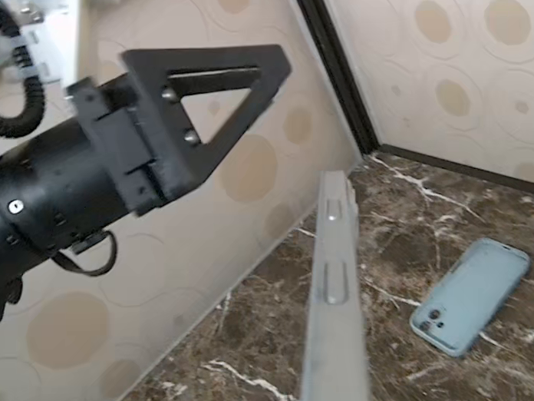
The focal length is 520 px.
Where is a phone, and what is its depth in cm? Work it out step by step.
Position in the image: (466, 298)
Edge pixels: (431, 343), (505, 245)
Apparent size = √((505 − 431)² + (343 − 245)²) = 123 px
Physical size ≈ 14.8 cm
Depth = focal length × physical size / apparent size = 520 × 14.8 / 123 = 62.6 cm
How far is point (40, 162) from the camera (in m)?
0.255
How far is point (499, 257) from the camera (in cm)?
62.3
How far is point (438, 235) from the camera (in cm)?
69.7
